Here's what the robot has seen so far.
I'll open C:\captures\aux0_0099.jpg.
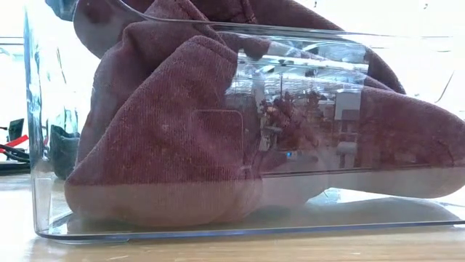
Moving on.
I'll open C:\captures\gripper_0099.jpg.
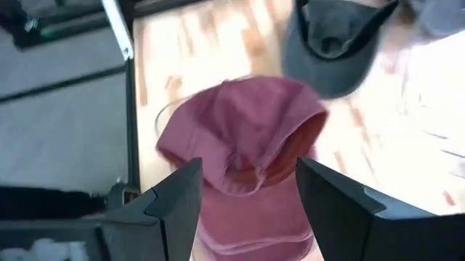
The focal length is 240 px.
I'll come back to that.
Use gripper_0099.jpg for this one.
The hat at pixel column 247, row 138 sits 0.297 m from the camera.
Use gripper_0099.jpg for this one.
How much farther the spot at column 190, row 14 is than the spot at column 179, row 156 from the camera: 0.285 m.
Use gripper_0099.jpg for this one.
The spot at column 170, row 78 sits 0.476 m from the camera.
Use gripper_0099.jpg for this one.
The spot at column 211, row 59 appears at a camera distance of 0.480 m.
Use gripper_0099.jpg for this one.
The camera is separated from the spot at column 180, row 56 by 0.493 m.
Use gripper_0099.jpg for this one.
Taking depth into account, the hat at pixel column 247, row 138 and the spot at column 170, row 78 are 0.255 m apart.
